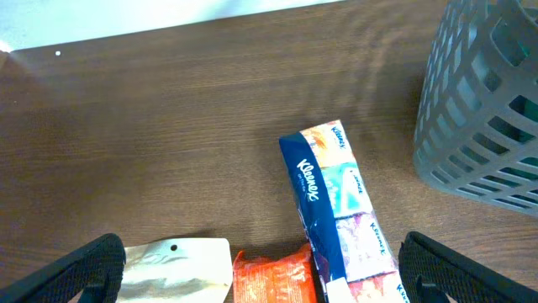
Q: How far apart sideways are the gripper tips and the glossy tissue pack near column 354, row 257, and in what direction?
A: Right: 7.6 cm.
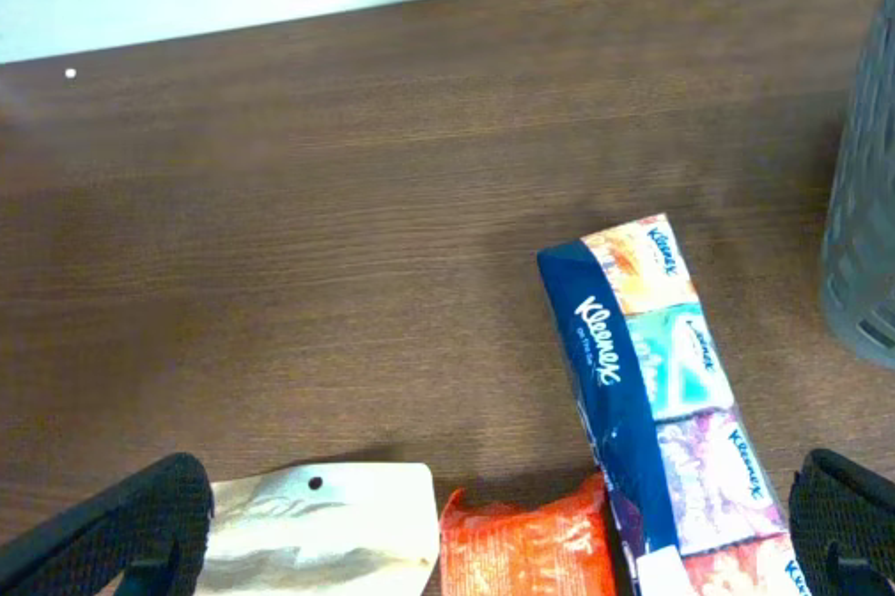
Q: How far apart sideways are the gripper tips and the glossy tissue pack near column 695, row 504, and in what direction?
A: Right: 7.6 cm.
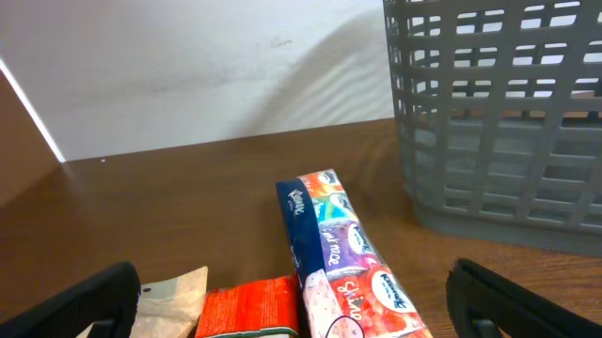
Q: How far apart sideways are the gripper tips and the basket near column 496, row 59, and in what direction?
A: Right: 12.9 cm.
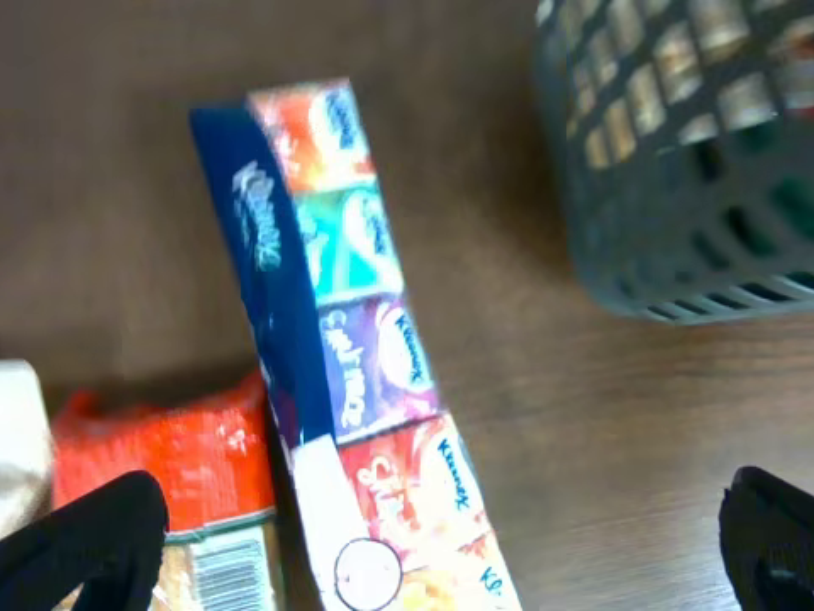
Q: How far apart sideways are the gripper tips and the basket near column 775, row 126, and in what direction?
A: Right: 9.5 cm.
